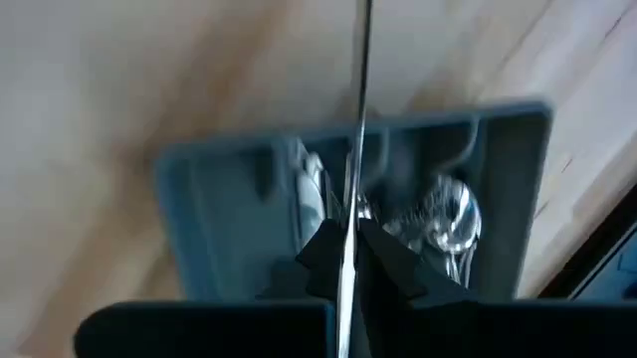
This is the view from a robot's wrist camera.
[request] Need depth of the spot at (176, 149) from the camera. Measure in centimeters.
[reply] It's roughly 19.1cm from the lens.
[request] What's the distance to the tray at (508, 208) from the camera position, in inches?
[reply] It's 9.7in away.
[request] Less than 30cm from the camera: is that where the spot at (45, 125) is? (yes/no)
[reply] yes
